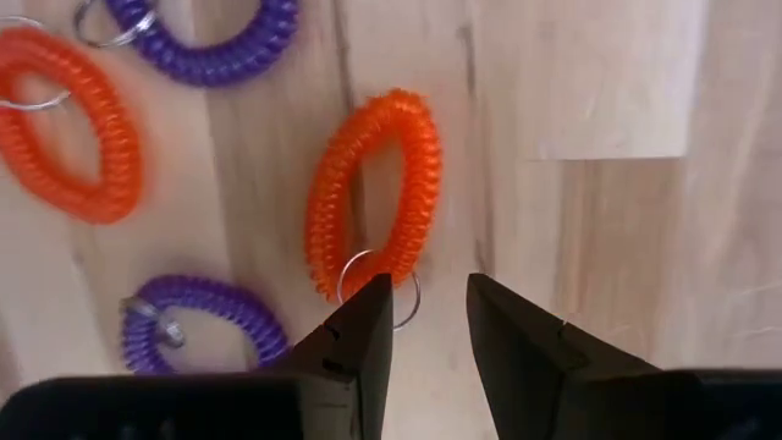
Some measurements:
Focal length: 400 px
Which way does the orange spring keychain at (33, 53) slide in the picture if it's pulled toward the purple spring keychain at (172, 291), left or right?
right

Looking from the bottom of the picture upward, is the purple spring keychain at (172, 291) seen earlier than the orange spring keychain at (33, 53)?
yes

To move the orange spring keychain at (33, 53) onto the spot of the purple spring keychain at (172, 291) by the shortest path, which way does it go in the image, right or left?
right

